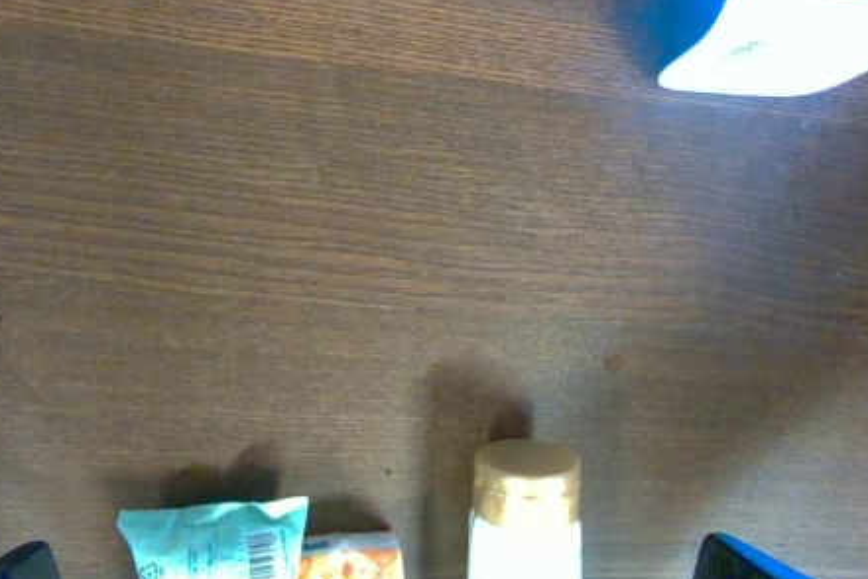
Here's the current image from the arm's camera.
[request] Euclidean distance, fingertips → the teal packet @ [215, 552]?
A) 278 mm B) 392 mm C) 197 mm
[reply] C
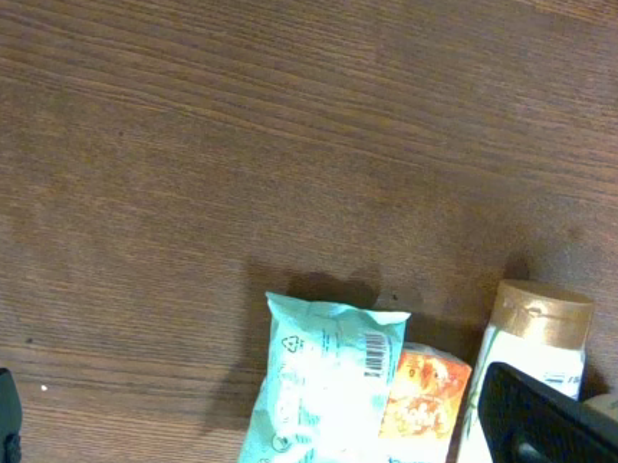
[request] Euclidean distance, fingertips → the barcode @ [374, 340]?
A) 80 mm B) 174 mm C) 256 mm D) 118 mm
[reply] B
